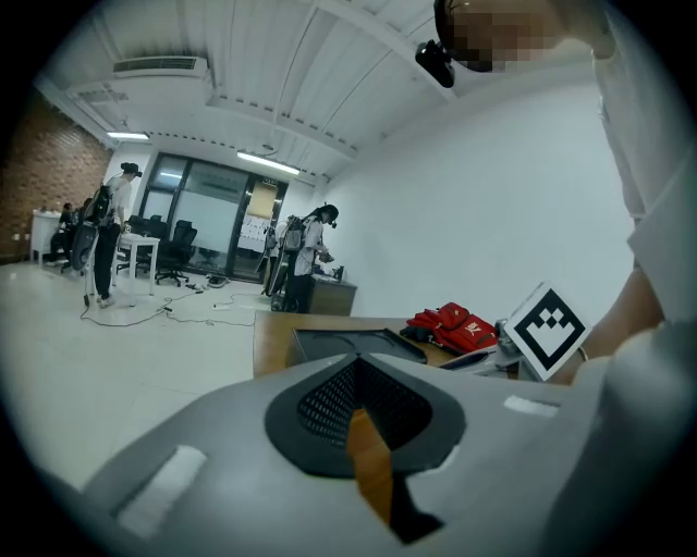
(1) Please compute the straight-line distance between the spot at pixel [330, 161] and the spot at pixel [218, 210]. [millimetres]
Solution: 2588mm
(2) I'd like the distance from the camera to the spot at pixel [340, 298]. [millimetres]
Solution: 1657mm
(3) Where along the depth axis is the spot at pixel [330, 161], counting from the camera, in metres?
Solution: 2.756m
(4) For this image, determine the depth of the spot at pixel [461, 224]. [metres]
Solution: 0.944m
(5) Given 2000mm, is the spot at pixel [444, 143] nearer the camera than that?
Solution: yes
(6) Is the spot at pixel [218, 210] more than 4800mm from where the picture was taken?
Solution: no
